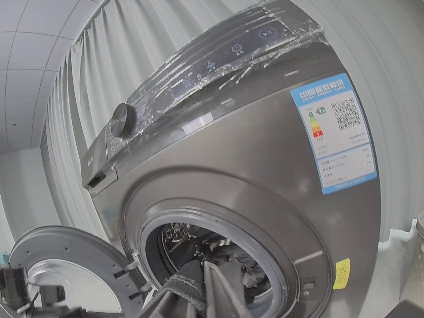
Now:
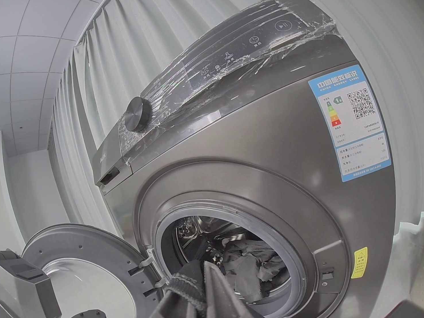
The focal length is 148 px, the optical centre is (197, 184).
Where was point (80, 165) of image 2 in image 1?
[71, 165]
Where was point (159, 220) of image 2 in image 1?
[143, 225]
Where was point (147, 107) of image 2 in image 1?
[131, 113]
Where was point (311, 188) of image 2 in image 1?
[290, 200]
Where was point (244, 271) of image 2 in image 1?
[229, 277]
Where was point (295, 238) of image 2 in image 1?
[275, 247]
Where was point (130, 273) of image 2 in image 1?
[115, 276]
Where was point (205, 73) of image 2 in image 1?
[187, 82]
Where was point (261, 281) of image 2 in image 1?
[245, 287]
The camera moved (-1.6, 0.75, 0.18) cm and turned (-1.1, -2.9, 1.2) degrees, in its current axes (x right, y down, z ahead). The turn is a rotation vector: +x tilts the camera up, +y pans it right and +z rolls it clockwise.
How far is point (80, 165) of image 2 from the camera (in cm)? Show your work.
In image 1: (71, 165)
Lens distortion: too large to triangulate
Estimated depth ≈ 135.2 cm
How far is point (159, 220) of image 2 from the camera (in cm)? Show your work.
In image 1: (143, 225)
Lens distortion: small
Corrected for the turn = (143, 225) rotated by (1.1, 2.9, -1.2) degrees = (152, 222)
Disparity in x = 152 - 159 = -7 px, too small to triangulate
Estimated depth ≈ 29.1 cm
